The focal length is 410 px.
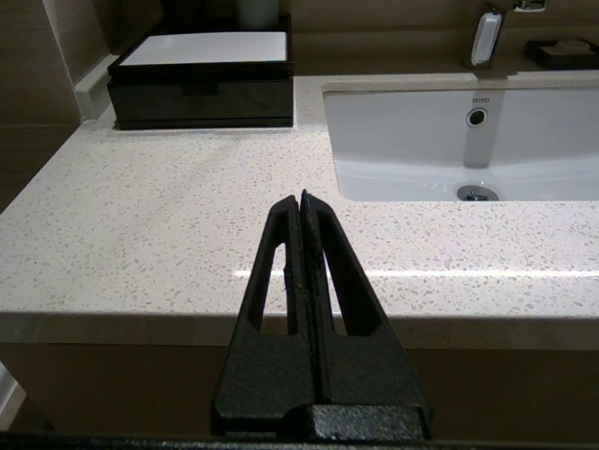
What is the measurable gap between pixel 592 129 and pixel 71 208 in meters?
0.73

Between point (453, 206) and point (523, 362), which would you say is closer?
point (523, 362)

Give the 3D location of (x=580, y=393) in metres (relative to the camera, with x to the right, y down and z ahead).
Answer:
(0.228, 0.138, 0.347)

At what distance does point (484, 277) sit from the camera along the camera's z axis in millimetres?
303

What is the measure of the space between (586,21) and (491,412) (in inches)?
24.81

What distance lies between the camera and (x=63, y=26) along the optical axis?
1.483ft

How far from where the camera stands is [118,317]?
0.891 feet

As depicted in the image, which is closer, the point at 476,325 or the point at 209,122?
the point at 476,325

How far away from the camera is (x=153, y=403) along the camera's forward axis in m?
0.35

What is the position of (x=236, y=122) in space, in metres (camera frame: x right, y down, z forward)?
(-0.078, -0.123, 0.483)

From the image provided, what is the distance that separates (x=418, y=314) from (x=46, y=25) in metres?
0.48

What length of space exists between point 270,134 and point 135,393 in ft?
1.01

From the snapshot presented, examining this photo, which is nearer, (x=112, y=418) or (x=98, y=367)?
(x=98, y=367)

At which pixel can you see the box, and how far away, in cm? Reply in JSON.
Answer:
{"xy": [203, 81], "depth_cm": 45.1}

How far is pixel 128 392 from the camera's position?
34.1 cm

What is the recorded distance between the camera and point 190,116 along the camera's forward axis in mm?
474

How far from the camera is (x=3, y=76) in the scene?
46.1 cm

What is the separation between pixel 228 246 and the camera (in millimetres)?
323
